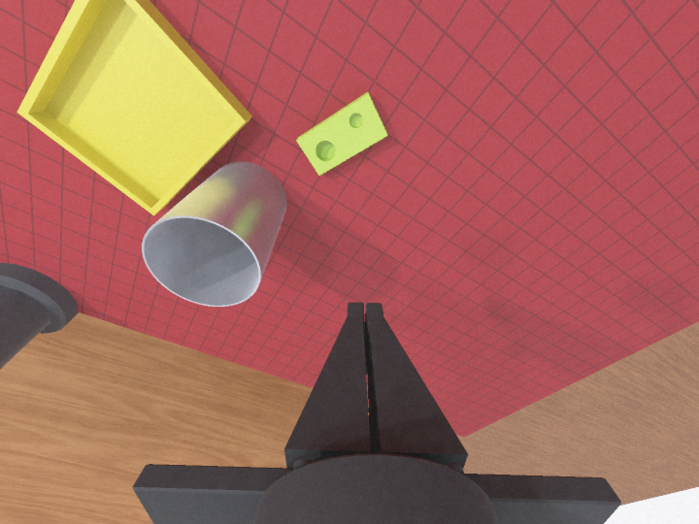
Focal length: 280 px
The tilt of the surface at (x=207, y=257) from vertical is 1°.
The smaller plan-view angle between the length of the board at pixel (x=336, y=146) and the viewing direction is 60°.
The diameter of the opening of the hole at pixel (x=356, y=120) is 0.010 m.
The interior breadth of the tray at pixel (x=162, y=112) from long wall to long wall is 0.089 m.
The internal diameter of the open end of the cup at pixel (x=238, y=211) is 0.066 m.
